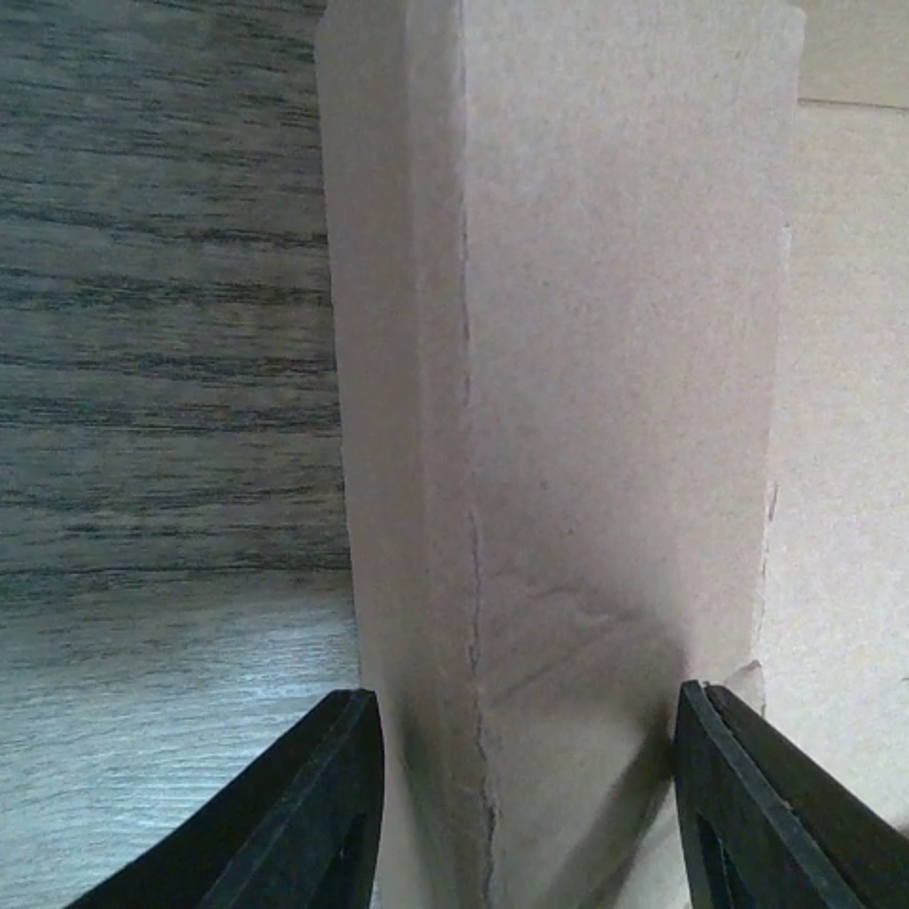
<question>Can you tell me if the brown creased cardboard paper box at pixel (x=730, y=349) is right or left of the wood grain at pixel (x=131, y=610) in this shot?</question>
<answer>right</answer>
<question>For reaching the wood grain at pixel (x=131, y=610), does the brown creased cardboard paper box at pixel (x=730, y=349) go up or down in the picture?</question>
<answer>down</answer>
